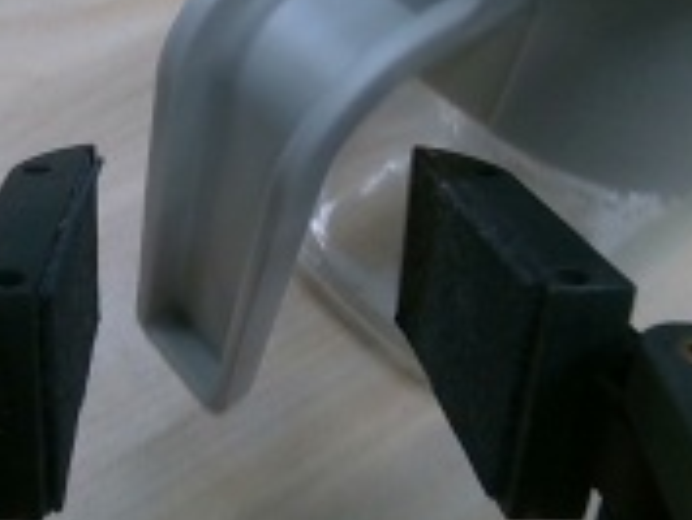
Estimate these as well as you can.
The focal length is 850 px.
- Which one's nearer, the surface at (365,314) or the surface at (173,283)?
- That would be the surface at (173,283).
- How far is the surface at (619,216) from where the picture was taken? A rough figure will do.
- The depth is 19 cm.
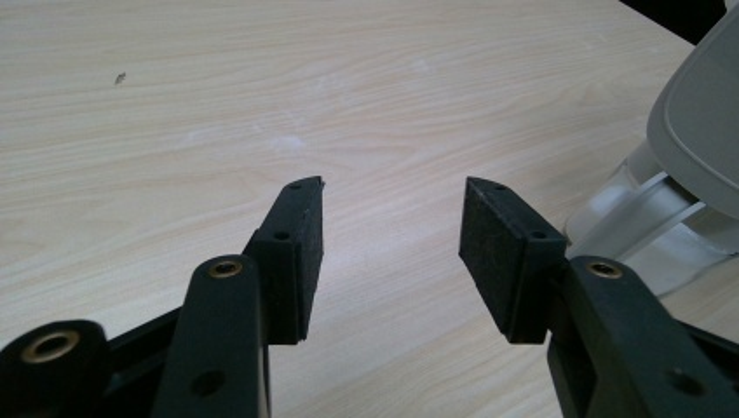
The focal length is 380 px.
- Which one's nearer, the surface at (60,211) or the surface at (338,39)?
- That would be the surface at (60,211).
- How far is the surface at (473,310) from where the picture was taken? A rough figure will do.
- The depth is 22 cm.
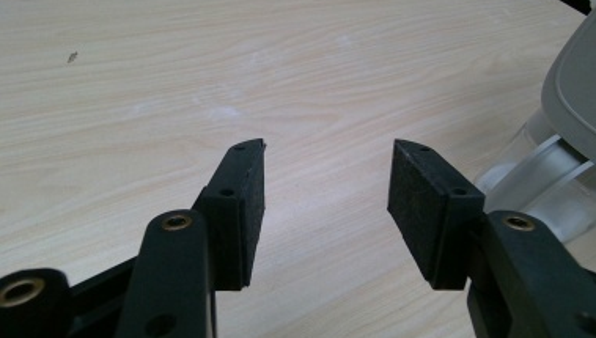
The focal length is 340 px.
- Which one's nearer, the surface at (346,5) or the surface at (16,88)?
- That would be the surface at (16,88).
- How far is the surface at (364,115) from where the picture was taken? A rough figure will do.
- The depth is 30 cm.
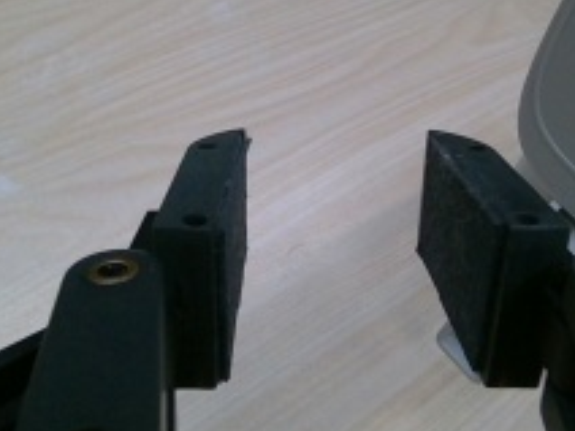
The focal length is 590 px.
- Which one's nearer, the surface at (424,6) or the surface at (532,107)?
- That would be the surface at (532,107).
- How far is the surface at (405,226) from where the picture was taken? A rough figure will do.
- The depth is 27 cm.
